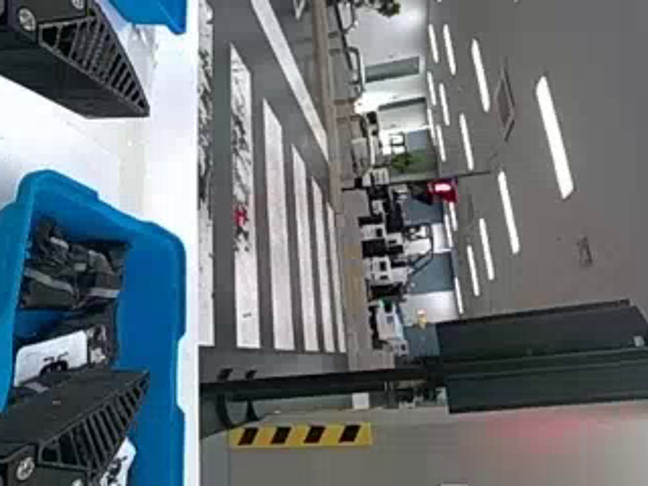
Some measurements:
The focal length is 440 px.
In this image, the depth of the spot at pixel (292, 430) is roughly 2362 mm.
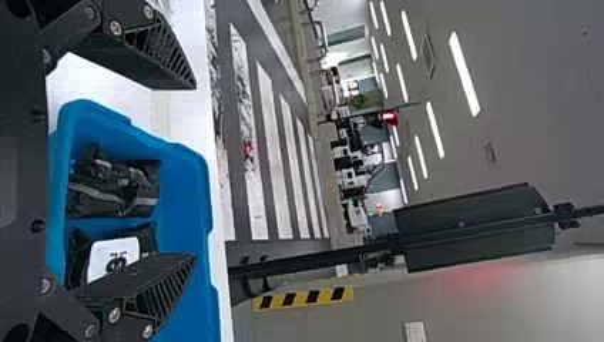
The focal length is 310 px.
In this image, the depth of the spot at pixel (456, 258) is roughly 1575 mm.
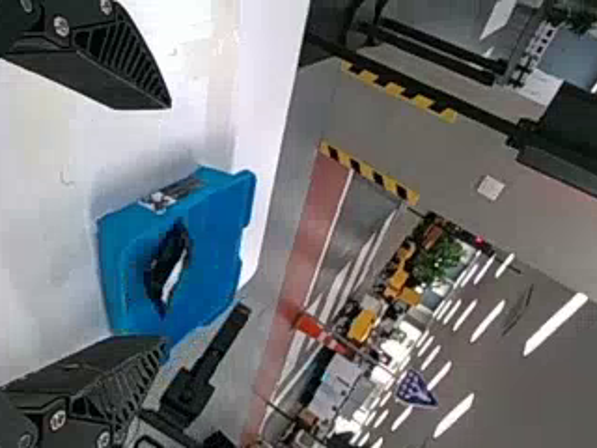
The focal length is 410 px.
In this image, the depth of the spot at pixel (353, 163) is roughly 2805 mm.
